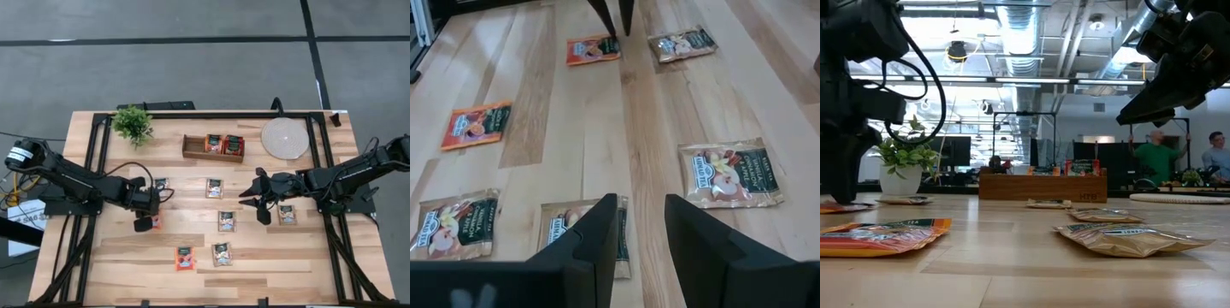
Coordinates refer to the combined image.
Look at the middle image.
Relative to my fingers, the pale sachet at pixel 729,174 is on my right.
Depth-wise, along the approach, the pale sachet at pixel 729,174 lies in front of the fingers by 12 centimetres.
